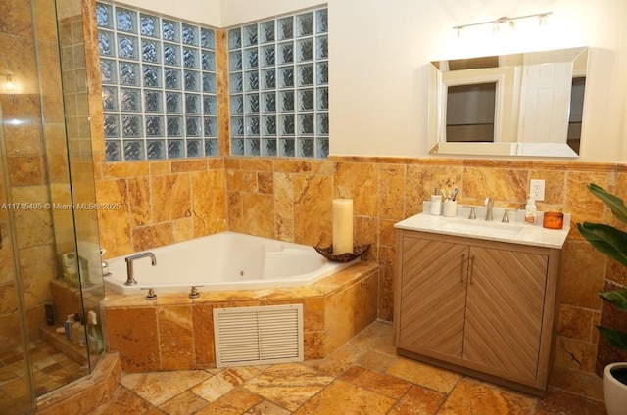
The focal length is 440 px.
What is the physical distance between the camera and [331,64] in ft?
10.2

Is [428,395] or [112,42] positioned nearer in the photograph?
[428,395]

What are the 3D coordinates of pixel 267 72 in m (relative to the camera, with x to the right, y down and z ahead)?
(-0.36, -1.06, 3.48)

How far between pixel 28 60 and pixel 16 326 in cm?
130

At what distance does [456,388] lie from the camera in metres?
2.27

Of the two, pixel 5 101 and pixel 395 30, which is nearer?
pixel 5 101

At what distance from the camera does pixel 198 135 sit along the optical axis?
142 inches

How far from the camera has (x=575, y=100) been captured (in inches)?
88.7

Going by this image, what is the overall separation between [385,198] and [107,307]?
5.89 ft

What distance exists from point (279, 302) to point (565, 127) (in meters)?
1.78

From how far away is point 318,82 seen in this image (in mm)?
3221

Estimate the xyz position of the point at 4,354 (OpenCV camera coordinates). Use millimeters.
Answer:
(-1352, 645, 1932)

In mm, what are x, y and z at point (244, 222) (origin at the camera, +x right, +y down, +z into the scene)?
(-588, 129, 3758)

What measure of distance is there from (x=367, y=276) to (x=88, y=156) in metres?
1.83

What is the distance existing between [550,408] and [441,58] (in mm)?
1955

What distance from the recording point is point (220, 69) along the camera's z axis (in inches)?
145

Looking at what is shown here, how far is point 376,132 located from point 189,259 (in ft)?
5.62

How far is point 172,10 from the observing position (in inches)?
128

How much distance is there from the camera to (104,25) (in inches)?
115

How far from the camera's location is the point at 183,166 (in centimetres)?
345

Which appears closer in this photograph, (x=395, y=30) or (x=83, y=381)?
(x=83, y=381)

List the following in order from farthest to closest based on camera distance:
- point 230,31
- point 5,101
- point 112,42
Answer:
point 230,31, point 112,42, point 5,101

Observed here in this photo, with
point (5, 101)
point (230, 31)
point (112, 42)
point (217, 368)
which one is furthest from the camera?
point (230, 31)
